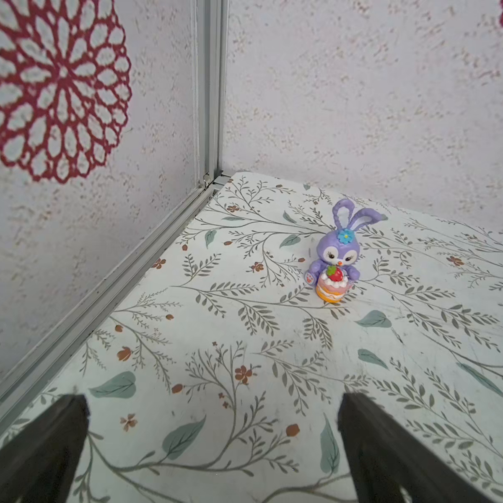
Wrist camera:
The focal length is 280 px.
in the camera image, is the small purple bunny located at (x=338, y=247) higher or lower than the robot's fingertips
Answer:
higher
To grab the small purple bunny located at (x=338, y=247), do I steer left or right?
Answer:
right
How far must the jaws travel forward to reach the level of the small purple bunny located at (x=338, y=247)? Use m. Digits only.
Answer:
0.152
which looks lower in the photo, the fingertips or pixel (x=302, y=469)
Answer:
pixel (x=302, y=469)
